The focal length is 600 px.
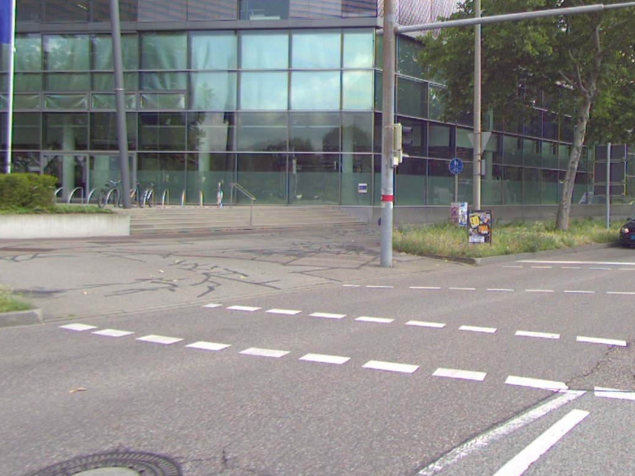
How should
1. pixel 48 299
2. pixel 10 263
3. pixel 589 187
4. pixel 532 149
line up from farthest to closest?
pixel 532 149, pixel 589 187, pixel 10 263, pixel 48 299

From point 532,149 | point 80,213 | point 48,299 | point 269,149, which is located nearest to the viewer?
point 48,299

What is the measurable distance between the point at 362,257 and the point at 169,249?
475cm

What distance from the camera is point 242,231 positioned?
21608mm

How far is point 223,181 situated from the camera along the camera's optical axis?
43.7 metres

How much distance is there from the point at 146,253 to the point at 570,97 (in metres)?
20.2

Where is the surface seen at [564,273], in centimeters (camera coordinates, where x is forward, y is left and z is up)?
(1223, -522, -74)

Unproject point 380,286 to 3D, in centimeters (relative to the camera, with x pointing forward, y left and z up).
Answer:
(1067, -114, -83)

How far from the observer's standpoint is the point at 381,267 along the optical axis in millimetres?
12945

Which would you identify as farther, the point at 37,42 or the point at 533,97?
the point at 533,97

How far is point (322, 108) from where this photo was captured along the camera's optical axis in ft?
96.9

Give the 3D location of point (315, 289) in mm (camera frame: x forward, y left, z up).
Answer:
(10431, 23, -850)

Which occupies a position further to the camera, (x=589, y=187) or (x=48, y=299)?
(x=589, y=187)

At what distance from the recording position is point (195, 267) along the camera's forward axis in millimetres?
12490

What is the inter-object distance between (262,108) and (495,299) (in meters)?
22.8

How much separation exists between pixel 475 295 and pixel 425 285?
1.13m

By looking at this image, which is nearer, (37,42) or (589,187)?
(37,42)

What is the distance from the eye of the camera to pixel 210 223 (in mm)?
22561

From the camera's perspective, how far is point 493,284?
1087 cm

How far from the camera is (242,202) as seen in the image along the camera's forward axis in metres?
29.8

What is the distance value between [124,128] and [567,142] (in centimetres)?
4176

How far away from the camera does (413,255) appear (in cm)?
1500

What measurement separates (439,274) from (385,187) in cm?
1738
